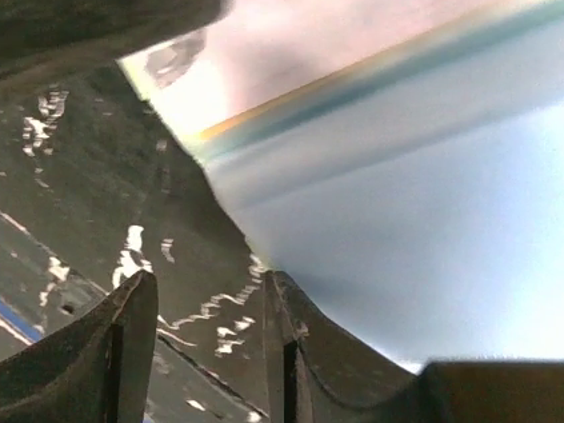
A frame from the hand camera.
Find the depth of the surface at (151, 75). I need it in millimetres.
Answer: The depth of the surface at (151, 75) is 130 mm.
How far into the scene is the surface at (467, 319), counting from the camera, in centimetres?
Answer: From the viewpoint of this photo, the surface at (467, 319) is 13.1 cm away.
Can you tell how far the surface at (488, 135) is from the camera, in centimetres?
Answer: Along the camera's viewing axis, the surface at (488, 135) is 10.7 cm out.
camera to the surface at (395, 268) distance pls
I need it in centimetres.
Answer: From where the picture was taken, the surface at (395, 268) is about 13.2 cm away.
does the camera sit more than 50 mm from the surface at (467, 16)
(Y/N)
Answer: Y
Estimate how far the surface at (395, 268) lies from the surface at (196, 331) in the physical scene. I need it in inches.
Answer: The surface at (395, 268) lies at a distance from the surface at (196, 331) of about 3.4 in.
